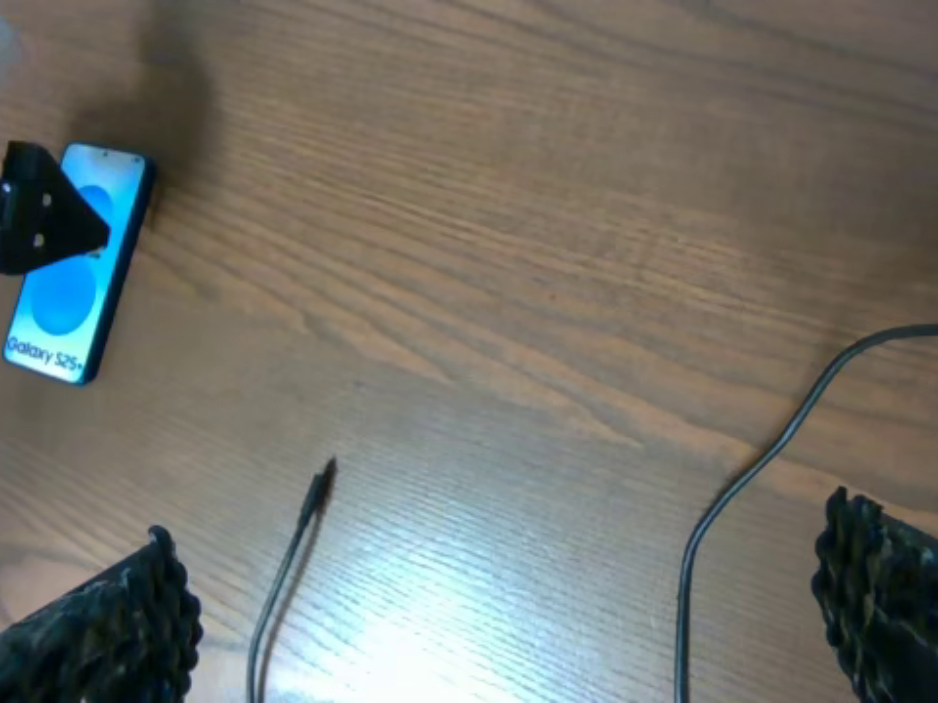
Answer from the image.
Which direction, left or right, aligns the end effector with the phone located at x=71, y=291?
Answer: Left
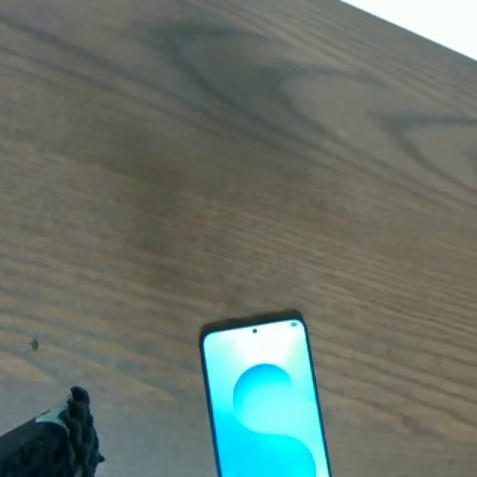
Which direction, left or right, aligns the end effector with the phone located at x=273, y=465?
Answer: Left
